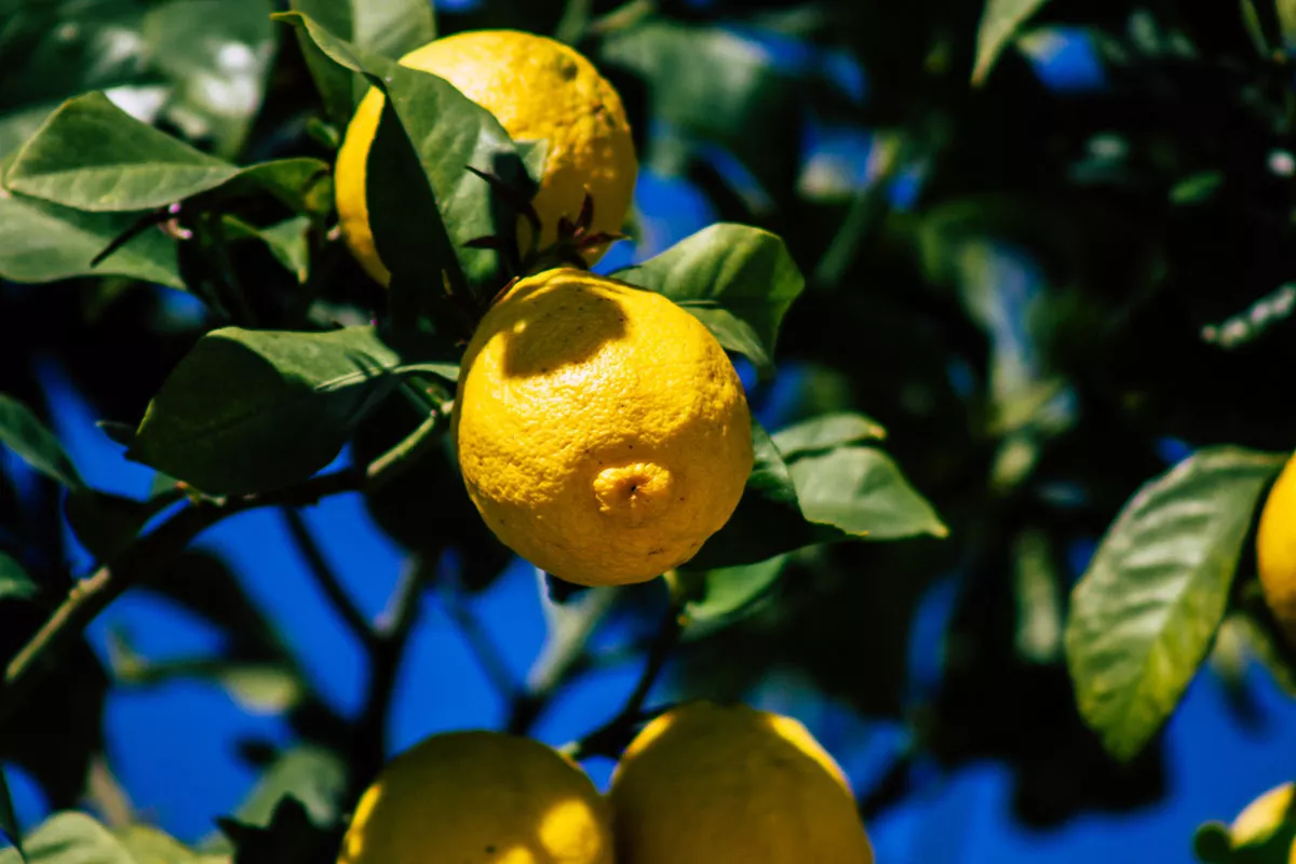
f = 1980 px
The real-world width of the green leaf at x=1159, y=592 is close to 3.9 centimetres.
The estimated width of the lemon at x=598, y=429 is 6.8 centimetres.
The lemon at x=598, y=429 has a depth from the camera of 41.1 centimetres.
